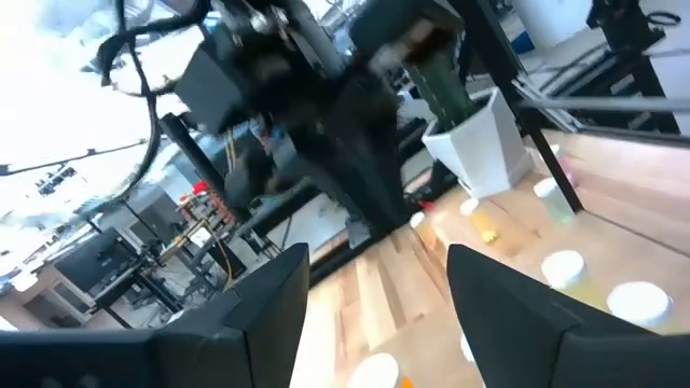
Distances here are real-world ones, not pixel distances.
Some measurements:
If I drew a straight line from pixel (x=44, y=30) to pixel (x=278, y=227), how long would it be? No need to be exact.
=> roughly 3133mm
Roughly how far is pixel (x=32, y=147) from pixel (x=548, y=247) in the actual scene? No need to be exact.
=> 4456mm
what is distance of pixel (x=668, y=222) to the camera
No need to be exact.
=> Its depth is about 336mm.
pixel (x=278, y=227) or pixel (x=32, y=147) nearer to camera
=> Pixel (x=278, y=227) is closer.
is pixel (x=575, y=21) more distant from the lens than pixel (x=44, y=30)
Write 1 for yes and 0 for no.
=> 1
Straight-line distance, pixel (x=575, y=21) to pixel (x=668, y=222)? No need to be exact.
=> Close to 3995mm.
How much farther from the viewer is pixel (x=589, y=197) than pixel (x=548, y=247)? No need to be exact.
=> I'd say 86mm.
